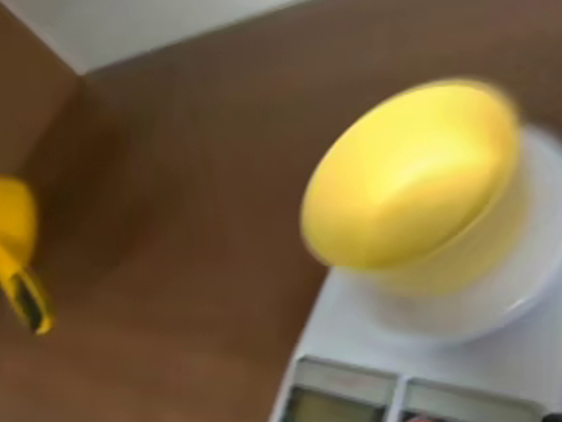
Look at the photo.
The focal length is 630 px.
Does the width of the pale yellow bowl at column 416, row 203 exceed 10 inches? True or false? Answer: False.
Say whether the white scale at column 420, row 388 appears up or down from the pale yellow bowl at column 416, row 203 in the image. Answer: down
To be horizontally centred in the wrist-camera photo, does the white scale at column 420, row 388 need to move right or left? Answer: left
